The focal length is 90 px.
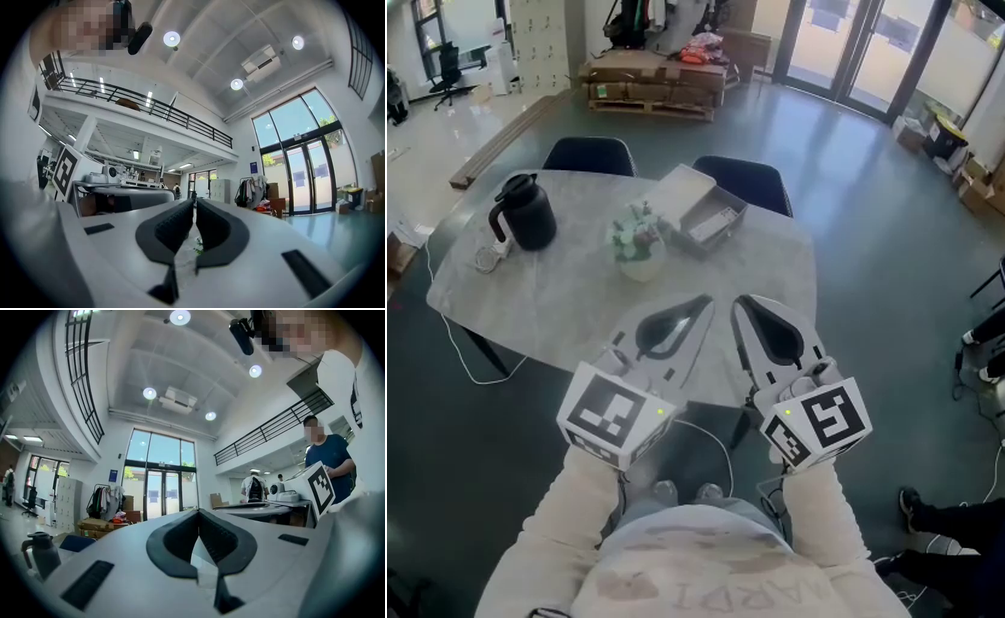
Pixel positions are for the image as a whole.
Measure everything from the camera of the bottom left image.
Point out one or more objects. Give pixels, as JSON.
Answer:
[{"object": "black jug", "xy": [38, 553]}]

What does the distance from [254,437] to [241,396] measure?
2.64m

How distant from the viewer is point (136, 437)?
13.430 ft

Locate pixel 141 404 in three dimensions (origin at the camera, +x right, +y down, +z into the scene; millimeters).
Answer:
(-3045, -3321, 4103)

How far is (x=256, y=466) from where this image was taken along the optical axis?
14.784ft

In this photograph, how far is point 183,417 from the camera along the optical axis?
5.48 m

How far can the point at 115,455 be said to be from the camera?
309.9 centimetres

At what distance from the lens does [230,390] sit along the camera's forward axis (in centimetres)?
410.5

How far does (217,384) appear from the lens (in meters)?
3.53

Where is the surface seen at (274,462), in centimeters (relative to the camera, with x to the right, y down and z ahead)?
(408.0, -9.0, 390.5)

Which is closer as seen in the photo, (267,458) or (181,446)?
(267,458)

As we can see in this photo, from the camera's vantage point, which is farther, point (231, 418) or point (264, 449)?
point (231, 418)

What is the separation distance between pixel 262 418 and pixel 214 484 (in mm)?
4235

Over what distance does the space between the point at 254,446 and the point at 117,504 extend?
5917mm

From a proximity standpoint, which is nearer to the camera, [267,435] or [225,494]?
[267,435]

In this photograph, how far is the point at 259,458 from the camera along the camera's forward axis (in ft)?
11.52

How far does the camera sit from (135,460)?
146.03 inches

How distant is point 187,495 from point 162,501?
1288 millimetres
